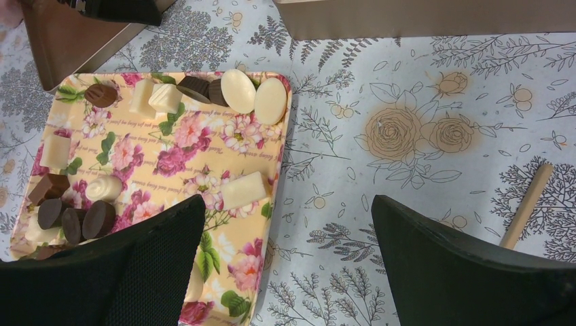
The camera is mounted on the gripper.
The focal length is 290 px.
Can you tell how much farther the camera is from point (220, 300) than from the wooden stick located at (526, 204) in centimeters? Round it. Just the number.

5

What is the distance between the camera and point (339, 17) in centimeters? Round it. Just the number.

22

Give me the range from the camera to point (299, 30). (in centimeters) Round it. Just the number.

25

Point (483, 58) — depth in centimeters? Round it. Just the number.

21

Estimate how far from the lens point (360, 251) is. (in centimeters) Round it. Just the number.

21

Tell me how far into the scene point (399, 166) sits, measured from the camera. (in centimeters) Round it. Just the number.

22

How far off is point (553, 106) from whoever took this picture in centimeters? Round it. Just the number.

19

